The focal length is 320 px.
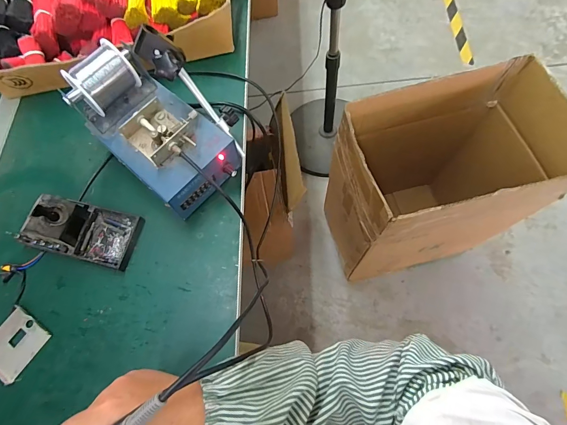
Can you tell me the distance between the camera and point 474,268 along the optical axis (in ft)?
3.710

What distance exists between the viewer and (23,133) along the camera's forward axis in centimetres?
49.6

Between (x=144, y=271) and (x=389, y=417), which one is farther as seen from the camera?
(x=144, y=271)

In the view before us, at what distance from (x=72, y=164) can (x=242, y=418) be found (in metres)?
0.435

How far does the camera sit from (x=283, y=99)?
0.841 m

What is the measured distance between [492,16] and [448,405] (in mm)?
1874

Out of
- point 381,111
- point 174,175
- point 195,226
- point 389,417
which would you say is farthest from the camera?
point 381,111

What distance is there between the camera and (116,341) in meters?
0.373

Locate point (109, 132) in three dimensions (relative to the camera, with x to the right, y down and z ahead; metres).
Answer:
(-0.233, -0.105, 0.407)

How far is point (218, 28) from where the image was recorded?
49.9cm

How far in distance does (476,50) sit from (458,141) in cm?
86.1

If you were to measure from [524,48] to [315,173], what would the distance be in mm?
1064

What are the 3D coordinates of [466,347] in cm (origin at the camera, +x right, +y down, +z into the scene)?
(54.3, 40.8, 103.9)

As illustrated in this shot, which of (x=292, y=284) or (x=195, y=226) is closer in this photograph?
(x=195, y=226)

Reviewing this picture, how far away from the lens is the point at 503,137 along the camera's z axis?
86.2cm

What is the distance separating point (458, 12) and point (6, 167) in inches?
76.23

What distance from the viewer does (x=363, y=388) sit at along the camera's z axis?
0.871 feet

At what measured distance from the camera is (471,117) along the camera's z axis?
35.24 inches

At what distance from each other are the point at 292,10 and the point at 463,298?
1.538 m

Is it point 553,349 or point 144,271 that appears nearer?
point 144,271

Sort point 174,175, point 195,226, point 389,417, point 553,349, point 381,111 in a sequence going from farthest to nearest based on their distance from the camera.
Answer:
point 553,349 → point 381,111 → point 195,226 → point 174,175 → point 389,417

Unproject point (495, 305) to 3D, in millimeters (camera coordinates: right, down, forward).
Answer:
(658, 293, 1094)

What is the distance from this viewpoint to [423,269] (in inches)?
45.09
